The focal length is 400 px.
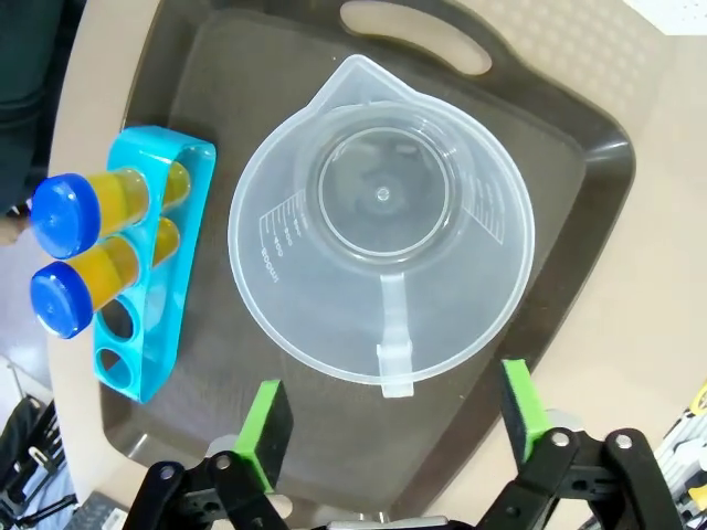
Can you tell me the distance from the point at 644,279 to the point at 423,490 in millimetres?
237

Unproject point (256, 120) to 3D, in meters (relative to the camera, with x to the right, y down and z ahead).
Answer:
(-0.058, -0.087, 0.216)

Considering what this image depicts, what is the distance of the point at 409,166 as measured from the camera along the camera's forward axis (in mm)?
214

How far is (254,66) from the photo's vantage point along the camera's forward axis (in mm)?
205

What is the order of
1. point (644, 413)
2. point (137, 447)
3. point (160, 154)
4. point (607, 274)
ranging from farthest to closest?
point (137, 447) > point (644, 413) > point (607, 274) > point (160, 154)

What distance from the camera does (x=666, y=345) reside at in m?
0.25

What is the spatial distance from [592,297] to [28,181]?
0.52m

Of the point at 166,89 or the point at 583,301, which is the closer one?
the point at 166,89

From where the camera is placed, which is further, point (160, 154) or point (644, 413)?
point (644, 413)

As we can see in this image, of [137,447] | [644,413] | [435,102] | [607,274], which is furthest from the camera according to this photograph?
[137,447]

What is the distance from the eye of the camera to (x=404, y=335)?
0.16 metres

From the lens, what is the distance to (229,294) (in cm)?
25.5

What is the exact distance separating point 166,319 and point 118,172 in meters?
0.11

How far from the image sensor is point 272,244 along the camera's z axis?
15.2 cm

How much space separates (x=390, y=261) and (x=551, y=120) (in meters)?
0.13

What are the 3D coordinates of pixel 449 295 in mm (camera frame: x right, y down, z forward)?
(40, 10, 170)

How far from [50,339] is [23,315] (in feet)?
5.76

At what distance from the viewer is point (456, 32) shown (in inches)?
7.35

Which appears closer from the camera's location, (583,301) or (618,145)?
(618,145)

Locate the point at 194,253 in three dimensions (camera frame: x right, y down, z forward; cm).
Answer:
(-10.4, -1.2, 24.5)

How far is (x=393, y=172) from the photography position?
216 mm

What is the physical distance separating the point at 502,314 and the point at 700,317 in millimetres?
266

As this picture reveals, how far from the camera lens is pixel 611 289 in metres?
0.24
